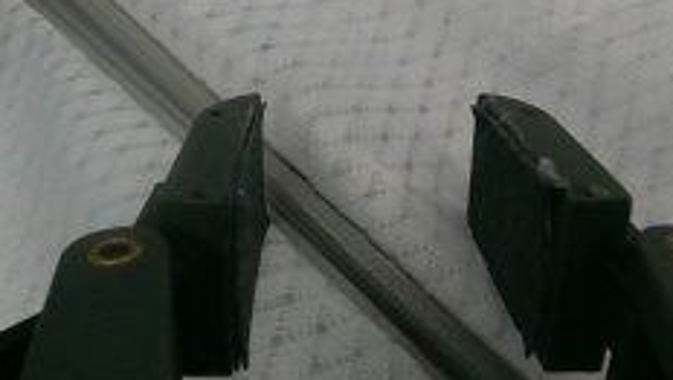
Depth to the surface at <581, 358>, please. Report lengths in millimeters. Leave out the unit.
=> 77
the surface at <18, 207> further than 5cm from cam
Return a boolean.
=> true
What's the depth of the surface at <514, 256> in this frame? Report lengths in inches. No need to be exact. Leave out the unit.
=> 3
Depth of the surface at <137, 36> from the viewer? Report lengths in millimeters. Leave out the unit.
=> 123
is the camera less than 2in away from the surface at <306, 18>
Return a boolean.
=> false
